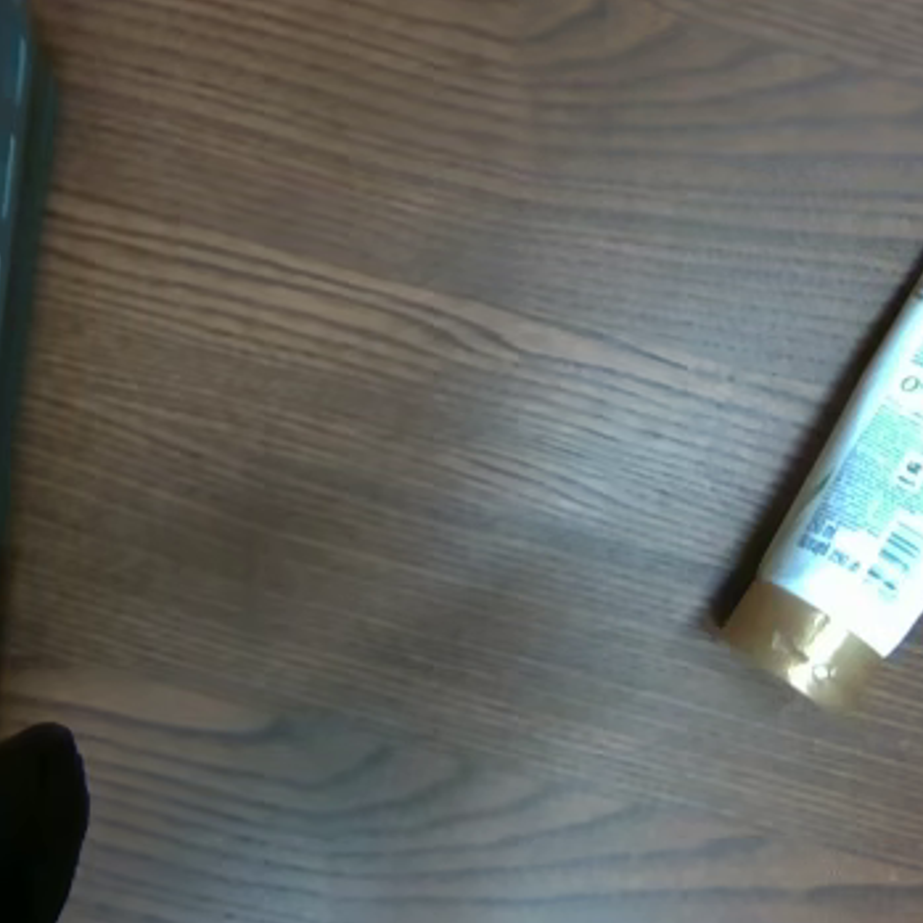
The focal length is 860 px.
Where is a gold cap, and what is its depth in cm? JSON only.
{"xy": [778, 628], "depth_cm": 27.5}
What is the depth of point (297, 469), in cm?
30.9
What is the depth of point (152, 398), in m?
0.307
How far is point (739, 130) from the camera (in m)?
0.316
